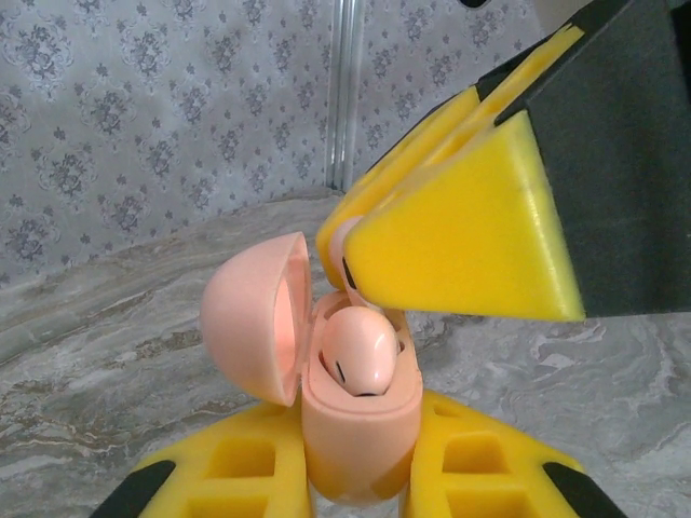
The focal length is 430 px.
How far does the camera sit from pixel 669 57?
68 mm

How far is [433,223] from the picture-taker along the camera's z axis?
72 mm

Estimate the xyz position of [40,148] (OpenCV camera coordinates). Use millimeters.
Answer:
(-340, -122, 459)

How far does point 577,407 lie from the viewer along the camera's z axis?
36.1 centimetres

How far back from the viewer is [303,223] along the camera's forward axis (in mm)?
660

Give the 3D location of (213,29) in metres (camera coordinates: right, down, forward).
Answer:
(-0.188, -0.315, 0.575)

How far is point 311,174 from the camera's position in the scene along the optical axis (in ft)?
2.759

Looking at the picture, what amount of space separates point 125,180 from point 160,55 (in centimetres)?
16.5

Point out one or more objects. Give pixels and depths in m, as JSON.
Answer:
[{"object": "raised lid", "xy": [254, 313], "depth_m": 0.063}, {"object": "open pink case", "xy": [362, 432], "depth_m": 0.062}]

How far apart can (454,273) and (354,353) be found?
0.073 ft

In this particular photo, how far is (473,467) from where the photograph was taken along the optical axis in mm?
70

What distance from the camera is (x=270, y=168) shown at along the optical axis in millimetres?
746

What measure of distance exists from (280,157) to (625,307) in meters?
0.732

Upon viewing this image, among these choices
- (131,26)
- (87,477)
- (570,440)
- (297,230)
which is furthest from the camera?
(297,230)

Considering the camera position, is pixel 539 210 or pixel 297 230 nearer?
pixel 539 210

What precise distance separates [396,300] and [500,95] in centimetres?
4.5

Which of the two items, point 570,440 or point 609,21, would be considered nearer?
point 609,21

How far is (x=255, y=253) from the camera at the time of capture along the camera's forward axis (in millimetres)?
80
